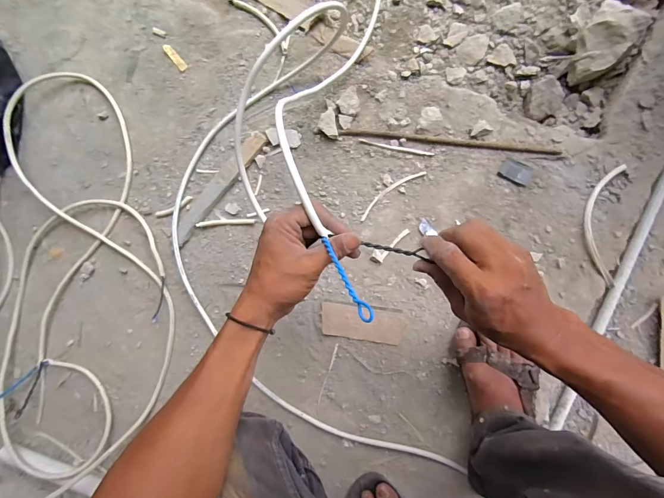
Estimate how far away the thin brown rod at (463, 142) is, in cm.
56.5
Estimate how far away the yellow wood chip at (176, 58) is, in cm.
64.1
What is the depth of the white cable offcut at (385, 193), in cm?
58.5
